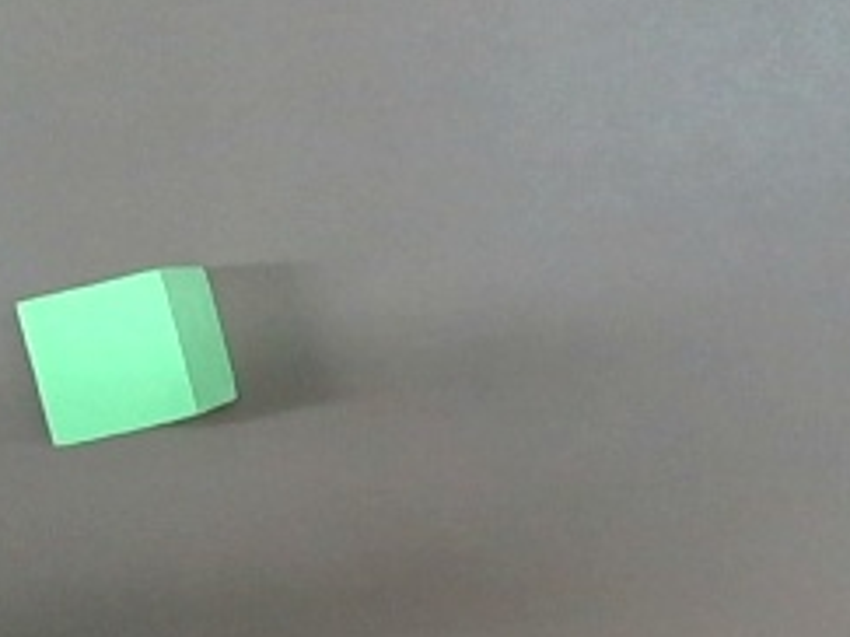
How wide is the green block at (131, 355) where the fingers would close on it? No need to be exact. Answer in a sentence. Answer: A gripper closing on the green block at (131, 355) needs an opening of about 7 cm.
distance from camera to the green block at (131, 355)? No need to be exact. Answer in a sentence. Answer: The green block at (131, 355) has a depth from the camera of 53 cm.
